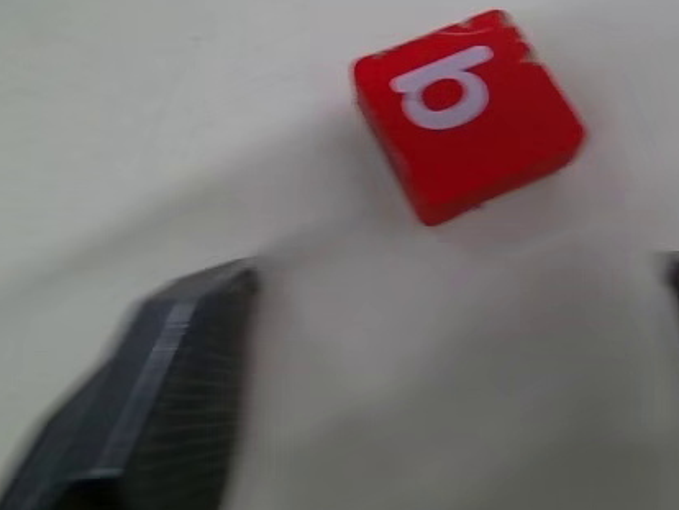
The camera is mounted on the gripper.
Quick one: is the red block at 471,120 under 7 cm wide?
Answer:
Yes.
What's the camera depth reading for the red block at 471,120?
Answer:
The red block at 471,120 sits about 10.5 cm away.
